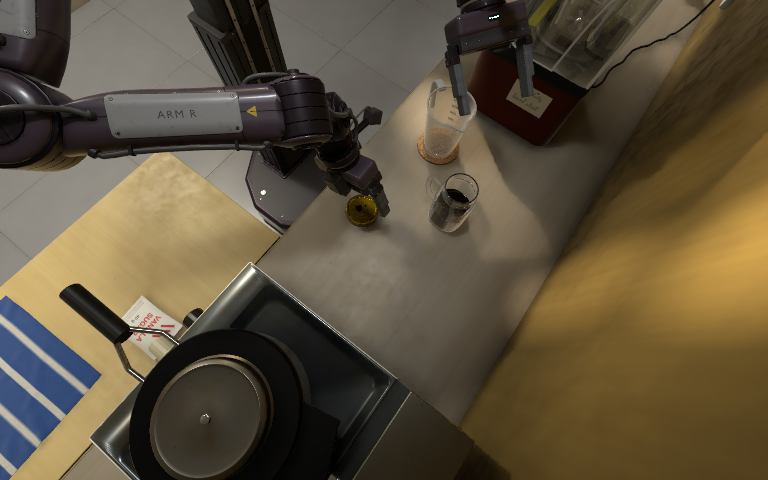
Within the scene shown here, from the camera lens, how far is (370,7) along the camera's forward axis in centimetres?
209.4

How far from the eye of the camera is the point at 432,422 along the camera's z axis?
365 mm

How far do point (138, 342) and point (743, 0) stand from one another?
1.44 meters

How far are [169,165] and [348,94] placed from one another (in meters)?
1.31

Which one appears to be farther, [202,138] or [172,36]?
[172,36]

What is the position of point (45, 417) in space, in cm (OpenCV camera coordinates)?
(-59.5, 31.2, 60.4)

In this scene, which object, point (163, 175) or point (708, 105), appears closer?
point (708, 105)

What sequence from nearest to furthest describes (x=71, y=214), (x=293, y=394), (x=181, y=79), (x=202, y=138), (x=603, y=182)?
(x=202, y=138)
(x=293, y=394)
(x=603, y=182)
(x=71, y=214)
(x=181, y=79)

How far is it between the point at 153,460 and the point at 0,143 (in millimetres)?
366

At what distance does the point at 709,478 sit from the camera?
0.688ft

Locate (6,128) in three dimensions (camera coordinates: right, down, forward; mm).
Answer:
(-351, -104, 320)

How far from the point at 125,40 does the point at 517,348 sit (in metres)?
2.51

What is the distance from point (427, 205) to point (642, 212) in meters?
0.39

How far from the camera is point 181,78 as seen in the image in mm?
1865

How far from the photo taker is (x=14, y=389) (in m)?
0.61

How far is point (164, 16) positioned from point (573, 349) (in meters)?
2.61

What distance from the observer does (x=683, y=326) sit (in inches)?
12.04

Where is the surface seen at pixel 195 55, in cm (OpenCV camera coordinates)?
(-105.3, -103.1, 191.9)

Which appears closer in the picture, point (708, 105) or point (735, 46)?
point (708, 105)

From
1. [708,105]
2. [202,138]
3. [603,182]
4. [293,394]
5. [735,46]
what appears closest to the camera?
[202,138]

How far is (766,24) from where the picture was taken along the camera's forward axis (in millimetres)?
563

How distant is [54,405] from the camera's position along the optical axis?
61.0 centimetres

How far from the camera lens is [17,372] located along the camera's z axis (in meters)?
0.62
